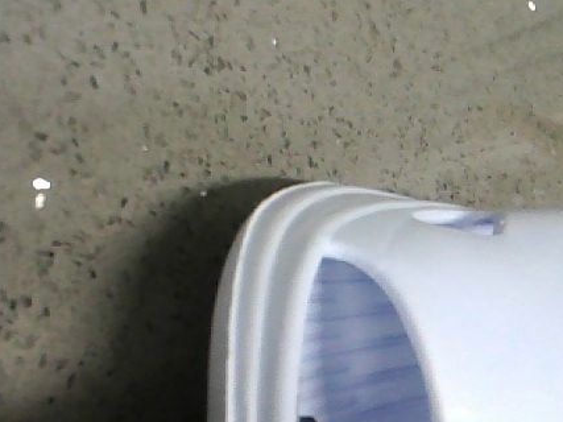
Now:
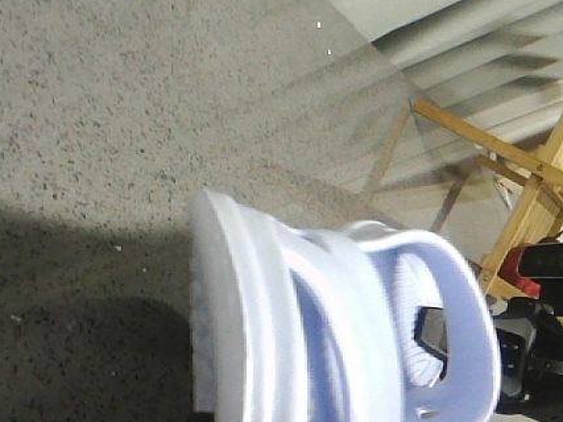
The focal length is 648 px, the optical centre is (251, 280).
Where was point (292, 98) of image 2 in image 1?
out of view
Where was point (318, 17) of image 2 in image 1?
out of view
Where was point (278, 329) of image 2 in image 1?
moved
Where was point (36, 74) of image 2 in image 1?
[436, 56]
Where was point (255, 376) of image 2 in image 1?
moved
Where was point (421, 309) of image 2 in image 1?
out of view
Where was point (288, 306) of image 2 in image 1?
moved
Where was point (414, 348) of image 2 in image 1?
out of view
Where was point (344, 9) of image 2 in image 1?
out of view
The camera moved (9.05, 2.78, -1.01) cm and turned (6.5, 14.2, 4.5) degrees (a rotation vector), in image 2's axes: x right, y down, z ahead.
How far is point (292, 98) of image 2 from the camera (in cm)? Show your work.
Match in image 1: out of view, so can't triangulate
Estimated depth: about 53.0 cm
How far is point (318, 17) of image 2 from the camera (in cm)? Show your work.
Match in image 1: out of view, so can't triangulate
Estimated depth: about 65.1 cm
